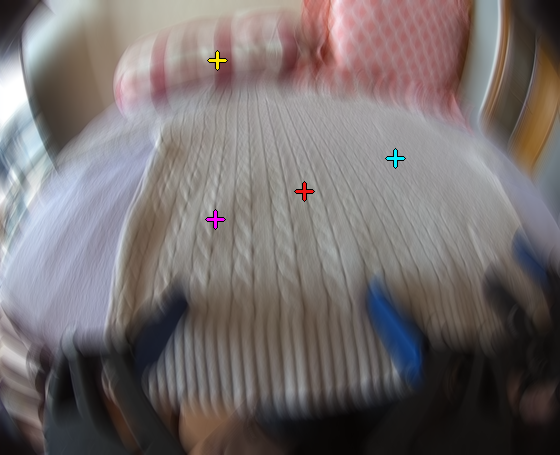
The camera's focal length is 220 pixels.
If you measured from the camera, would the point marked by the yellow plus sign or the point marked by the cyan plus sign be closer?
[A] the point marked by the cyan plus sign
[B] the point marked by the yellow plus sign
A
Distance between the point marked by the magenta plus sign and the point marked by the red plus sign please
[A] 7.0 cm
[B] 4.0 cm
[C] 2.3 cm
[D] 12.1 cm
A
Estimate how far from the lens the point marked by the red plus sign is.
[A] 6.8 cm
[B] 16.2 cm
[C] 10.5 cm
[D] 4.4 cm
B
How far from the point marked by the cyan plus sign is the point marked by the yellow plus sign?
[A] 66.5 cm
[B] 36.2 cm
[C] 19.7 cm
B
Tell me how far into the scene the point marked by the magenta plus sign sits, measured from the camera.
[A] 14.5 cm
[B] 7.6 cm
A
